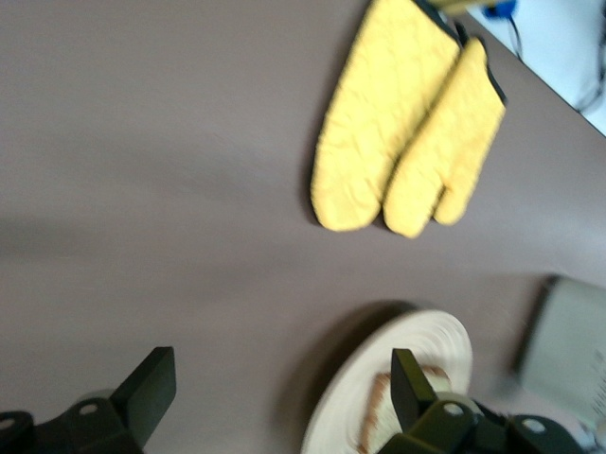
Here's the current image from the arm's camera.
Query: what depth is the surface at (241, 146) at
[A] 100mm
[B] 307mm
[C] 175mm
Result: [B] 307mm
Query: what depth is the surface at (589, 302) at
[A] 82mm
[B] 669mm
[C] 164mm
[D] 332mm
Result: [B] 669mm
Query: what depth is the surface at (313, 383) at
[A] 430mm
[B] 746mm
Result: [A] 430mm
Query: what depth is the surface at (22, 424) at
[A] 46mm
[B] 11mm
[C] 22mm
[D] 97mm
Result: [D] 97mm
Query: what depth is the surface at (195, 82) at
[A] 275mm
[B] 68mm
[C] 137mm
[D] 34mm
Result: [A] 275mm
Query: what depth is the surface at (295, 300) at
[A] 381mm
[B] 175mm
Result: [A] 381mm
